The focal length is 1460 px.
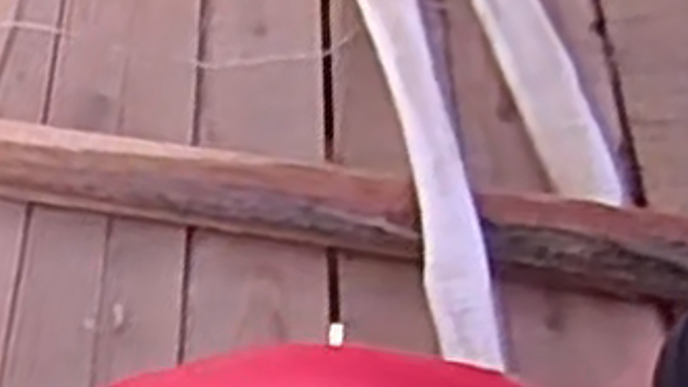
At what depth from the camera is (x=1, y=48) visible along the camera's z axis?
1017 mm

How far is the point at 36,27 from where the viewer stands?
1.022 metres

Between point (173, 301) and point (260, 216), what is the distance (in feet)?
0.234

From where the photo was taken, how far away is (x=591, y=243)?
837 mm

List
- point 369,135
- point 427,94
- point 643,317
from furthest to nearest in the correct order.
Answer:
point 369,135 → point 427,94 → point 643,317

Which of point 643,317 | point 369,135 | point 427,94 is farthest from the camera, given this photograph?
point 369,135

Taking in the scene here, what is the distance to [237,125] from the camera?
3.186ft

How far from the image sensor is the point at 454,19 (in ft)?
3.298

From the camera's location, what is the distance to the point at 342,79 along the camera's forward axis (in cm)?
101.2

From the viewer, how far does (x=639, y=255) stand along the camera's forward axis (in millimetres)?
832

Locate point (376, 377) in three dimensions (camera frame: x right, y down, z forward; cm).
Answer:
(1.5, 8.5, 68.3)

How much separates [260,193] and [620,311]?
8.74 inches

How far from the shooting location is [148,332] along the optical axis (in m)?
0.863

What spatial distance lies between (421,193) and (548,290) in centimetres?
9.2

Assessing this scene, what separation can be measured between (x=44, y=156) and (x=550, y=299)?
1.068ft

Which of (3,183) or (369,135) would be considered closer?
(3,183)

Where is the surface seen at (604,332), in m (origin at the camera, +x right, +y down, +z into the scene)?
(0.147, 0.078, 0.827)

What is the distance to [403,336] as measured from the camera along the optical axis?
85.6cm

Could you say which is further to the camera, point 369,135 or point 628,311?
point 369,135

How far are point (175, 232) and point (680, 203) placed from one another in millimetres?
309

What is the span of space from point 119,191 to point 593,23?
0.344 meters

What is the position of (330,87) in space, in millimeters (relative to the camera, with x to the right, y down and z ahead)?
(-9, -73, 1010)
